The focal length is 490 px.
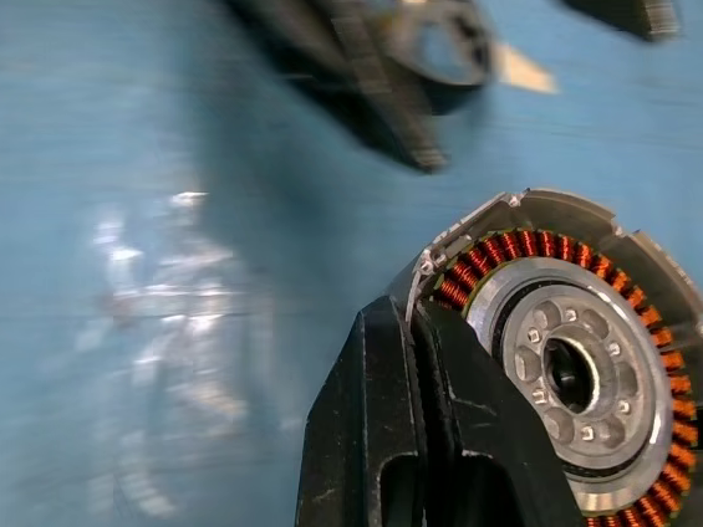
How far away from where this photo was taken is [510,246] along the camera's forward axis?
0.115m

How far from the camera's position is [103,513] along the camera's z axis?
0.110m

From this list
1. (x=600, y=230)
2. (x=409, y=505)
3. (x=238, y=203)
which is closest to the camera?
(x=409, y=505)

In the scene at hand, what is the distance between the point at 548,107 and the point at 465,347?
0.180 metres

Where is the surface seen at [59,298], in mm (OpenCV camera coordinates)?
(-76, 9, 127)

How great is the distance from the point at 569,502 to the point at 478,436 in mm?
12

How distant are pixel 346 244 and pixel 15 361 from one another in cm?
9.4

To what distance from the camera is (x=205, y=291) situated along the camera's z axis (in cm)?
13.9

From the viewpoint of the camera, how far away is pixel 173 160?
15.4 cm

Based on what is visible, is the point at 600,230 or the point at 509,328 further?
the point at 600,230

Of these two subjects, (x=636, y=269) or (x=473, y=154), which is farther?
(x=473, y=154)

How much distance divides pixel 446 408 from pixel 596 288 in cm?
6.8

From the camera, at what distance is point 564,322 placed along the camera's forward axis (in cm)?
10.9

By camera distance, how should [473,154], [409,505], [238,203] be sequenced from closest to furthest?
[409,505] → [238,203] → [473,154]

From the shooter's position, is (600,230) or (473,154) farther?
(473,154)

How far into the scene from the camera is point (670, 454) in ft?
0.347

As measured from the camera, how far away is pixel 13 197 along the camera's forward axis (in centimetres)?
13.5

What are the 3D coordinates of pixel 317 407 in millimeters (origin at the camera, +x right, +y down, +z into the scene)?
(-5, 20, 69)

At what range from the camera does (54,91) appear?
0.154 meters

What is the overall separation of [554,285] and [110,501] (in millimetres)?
112

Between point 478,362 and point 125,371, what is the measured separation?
0.302 ft

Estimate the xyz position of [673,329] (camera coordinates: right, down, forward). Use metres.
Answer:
(0.082, 0.017, 0.126)

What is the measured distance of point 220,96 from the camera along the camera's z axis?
0.169 meters
